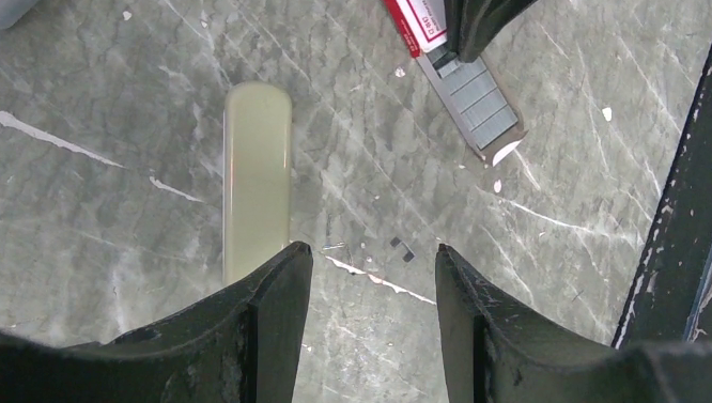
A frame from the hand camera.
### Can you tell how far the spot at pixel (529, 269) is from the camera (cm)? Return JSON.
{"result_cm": 29.8}

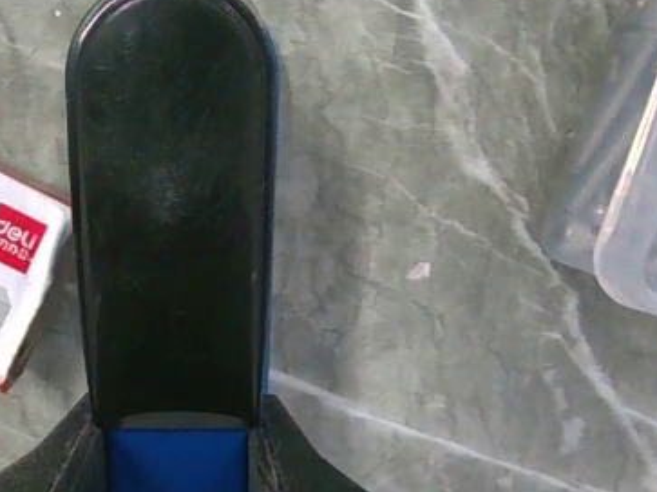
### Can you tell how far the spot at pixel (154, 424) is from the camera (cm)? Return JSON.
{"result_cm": 11.6}

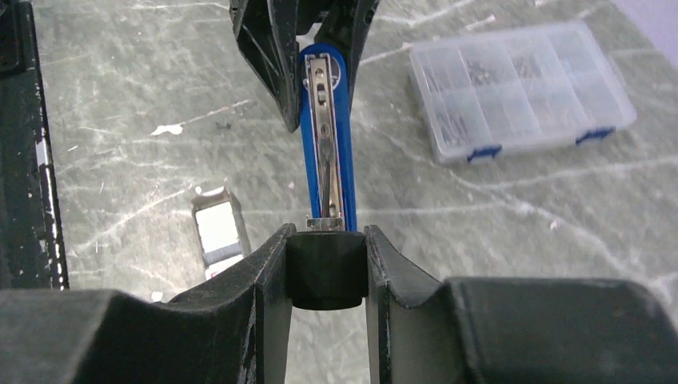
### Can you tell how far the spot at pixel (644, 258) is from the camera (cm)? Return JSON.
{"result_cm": 33.2}

